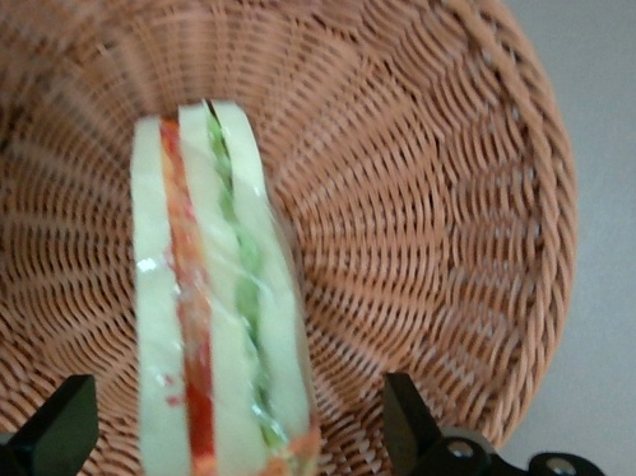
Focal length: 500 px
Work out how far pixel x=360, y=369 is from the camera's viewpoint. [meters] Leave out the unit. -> 0.246
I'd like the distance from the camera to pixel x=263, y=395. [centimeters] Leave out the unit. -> 14.6
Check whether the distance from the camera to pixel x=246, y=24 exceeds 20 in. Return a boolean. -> False
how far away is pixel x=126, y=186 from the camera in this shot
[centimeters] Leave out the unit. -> 22.5
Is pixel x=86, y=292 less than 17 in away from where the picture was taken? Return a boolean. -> True
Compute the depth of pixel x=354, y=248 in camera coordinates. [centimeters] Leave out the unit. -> 23.2
